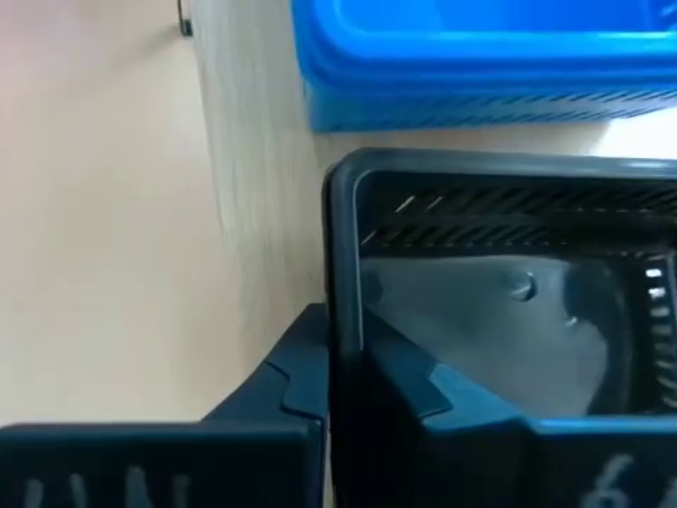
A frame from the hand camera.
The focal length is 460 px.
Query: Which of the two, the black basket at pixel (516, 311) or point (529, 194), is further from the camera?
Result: the black basket at pixel (516, 311)
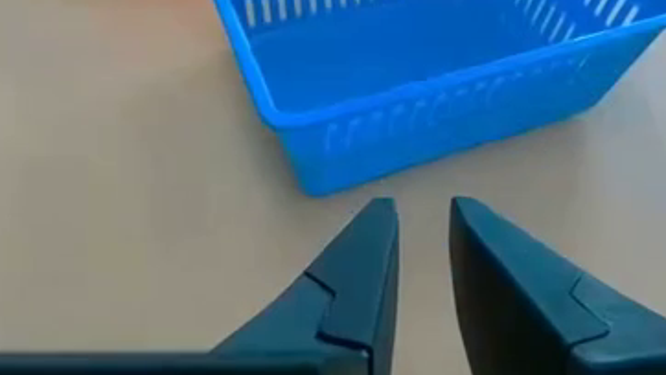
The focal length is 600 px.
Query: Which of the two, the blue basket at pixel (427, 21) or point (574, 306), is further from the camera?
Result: the blue basket at pixel (427, 21)
